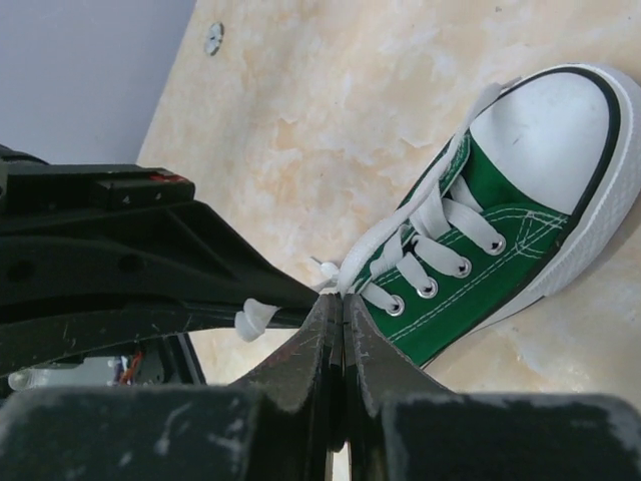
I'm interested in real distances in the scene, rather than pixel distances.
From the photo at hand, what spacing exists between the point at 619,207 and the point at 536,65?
0.099 m

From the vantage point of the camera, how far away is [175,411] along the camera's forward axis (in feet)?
0.110

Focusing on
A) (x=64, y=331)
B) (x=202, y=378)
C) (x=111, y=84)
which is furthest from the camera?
(x=111, y=84)

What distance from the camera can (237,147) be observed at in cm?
45.1

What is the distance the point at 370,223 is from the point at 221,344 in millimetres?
215

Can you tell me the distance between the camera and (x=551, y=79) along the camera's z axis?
0.175 meters

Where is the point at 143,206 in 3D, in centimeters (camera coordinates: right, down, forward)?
(-7.4, -1.4, 18.9)

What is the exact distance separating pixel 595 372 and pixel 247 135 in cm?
36.2

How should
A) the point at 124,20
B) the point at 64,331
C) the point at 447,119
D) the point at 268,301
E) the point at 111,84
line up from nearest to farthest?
1. the point at 64,331
2. the point at 268,301
3. the point at 447,119
4. the point at 124,20
5. the point at 111,84

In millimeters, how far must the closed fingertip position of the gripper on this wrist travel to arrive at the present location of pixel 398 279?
57

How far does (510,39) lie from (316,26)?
0.192m

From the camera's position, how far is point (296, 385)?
75 millimetres

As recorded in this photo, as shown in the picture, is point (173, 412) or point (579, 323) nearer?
point (173, 412)

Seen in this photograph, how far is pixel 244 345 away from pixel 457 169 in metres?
0.270

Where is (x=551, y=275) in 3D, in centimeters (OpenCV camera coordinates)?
(9.9, 1.5, 17.7)

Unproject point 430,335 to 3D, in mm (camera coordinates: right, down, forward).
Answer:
(52, 45, 201)

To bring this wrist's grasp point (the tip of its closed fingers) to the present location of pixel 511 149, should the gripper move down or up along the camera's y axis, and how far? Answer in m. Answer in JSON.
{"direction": "up", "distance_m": 0.060}

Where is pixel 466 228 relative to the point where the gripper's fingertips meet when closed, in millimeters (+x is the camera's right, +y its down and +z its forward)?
(53, -26, 29)

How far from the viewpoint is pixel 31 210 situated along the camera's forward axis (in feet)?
0.537

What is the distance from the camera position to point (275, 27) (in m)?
0.426

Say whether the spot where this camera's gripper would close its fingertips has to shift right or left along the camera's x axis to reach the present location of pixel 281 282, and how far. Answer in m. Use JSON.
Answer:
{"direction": "left", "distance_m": 0.025}

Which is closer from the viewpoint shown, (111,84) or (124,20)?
(124,20)

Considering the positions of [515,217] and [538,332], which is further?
[538,332]

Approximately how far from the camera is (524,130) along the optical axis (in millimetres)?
177

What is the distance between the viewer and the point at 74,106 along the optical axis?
26.06 inches

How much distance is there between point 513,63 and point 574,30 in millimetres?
33

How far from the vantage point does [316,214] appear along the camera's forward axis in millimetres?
341
